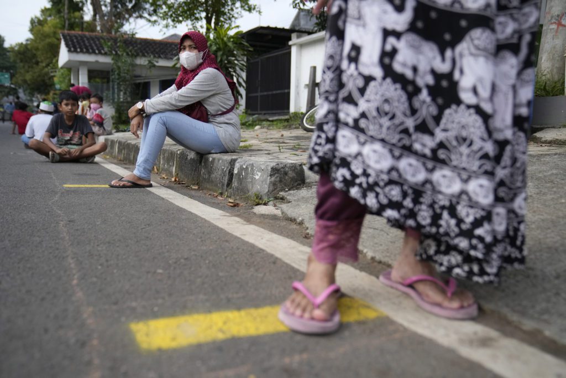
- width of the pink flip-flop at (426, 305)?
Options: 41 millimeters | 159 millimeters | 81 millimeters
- 81 millimeters
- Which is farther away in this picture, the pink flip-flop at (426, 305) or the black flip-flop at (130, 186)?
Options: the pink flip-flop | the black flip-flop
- the black flip-flop
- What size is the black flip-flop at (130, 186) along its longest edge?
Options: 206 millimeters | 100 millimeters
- 206 millimeters
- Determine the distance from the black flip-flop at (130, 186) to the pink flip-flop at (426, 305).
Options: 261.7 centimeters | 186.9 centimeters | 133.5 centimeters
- 186.9 centimeters
